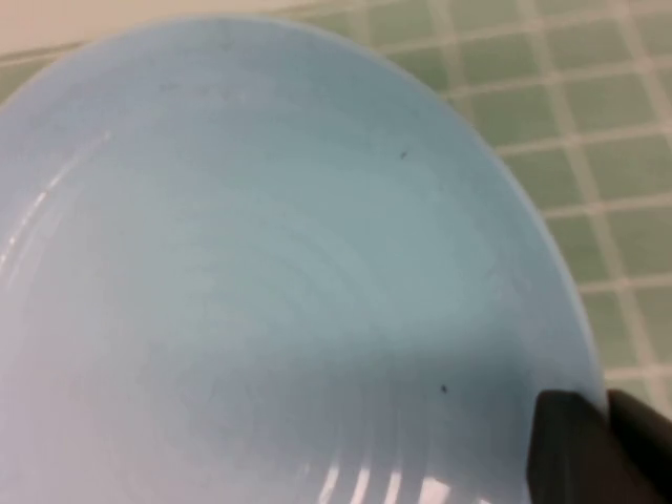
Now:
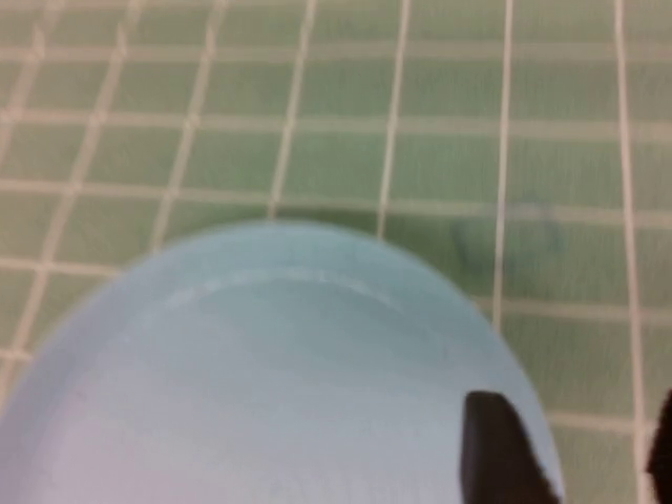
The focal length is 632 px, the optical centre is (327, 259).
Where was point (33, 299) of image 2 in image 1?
out of view
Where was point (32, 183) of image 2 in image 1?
out of view
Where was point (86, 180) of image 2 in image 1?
out of view
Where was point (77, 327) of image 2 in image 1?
out of view
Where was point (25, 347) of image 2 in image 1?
out of view
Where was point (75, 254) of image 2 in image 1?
out of view
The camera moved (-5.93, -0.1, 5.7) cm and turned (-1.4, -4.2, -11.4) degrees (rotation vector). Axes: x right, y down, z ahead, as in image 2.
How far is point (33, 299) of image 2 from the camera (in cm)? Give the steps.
Same point in image 1: out of view, so can't triangulate
Depth ≈ 26.9 cm
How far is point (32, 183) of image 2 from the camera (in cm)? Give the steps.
Same point in image 1: out of view, so can't triangulate
Depth ≈ 29.4 cm
